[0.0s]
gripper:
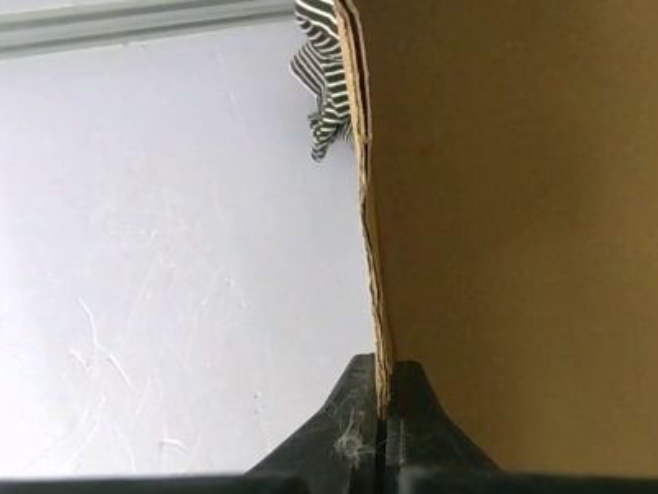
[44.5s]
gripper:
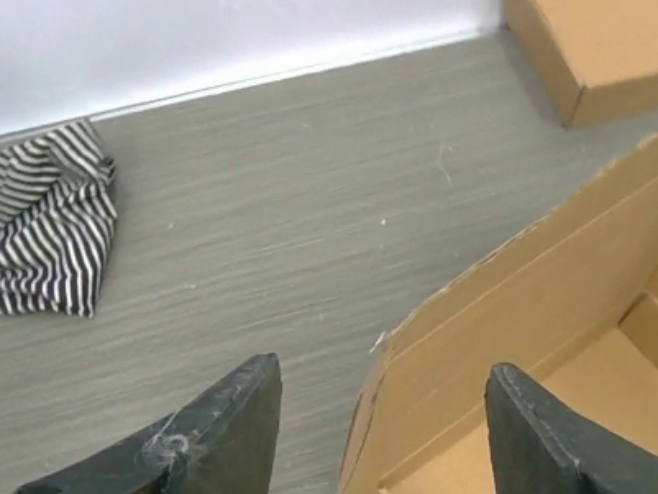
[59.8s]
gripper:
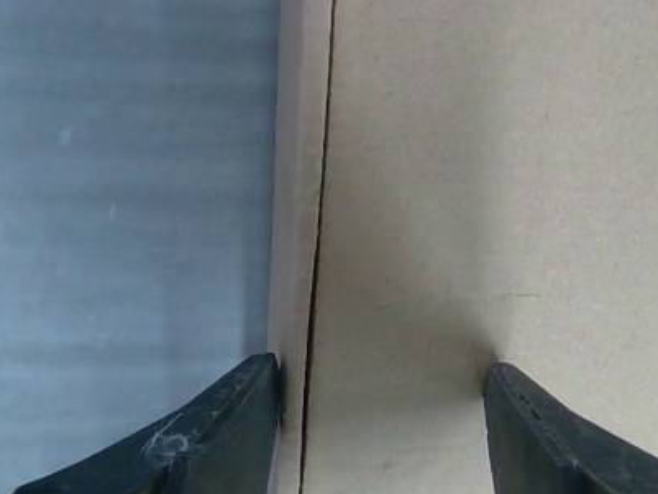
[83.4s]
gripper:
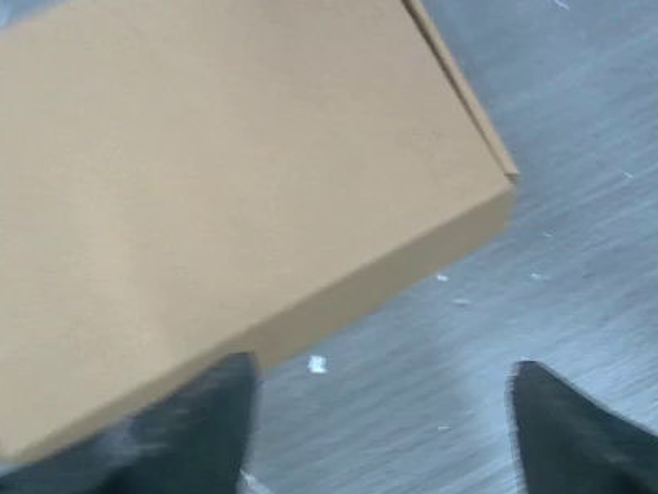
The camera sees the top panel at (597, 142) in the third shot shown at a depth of one hundred thirty-eight millimetres.
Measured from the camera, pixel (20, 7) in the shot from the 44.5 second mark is six hundred twenty millimetres away.
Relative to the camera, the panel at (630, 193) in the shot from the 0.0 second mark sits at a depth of one hundred sixty-eight millimetres.
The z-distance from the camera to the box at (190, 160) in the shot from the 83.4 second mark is two hundred ninety-six millimetres.
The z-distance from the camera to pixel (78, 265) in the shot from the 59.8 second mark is one hundred eighty-five millimetres.
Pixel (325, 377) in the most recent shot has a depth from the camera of three hundred thirty-one millimetres.
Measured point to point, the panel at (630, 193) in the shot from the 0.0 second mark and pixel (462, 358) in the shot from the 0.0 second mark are sixty-four millimetres apart.
